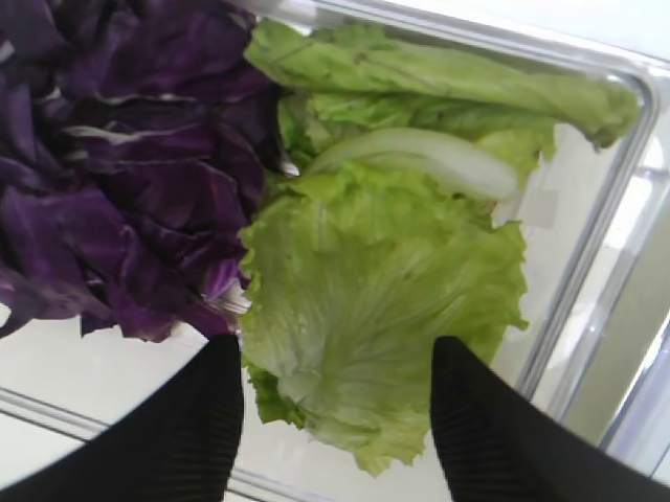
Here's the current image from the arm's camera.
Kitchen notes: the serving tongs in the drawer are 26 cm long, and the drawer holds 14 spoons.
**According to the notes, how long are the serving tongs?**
The notes say the serving tongs are 26 cm long.

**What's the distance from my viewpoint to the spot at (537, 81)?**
approximately 109mm

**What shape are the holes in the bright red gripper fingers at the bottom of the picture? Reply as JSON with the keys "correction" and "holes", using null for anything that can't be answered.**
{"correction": "The gripper fingers are black, not red, and no holes are visible in them.", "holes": null}

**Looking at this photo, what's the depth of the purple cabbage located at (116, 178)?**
approximately 143mm

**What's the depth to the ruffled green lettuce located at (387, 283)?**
approximately 140mm

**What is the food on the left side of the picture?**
Shredded purple cabbage

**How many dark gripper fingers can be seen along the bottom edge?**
There are two dark gripper fingers along the bottom edge.

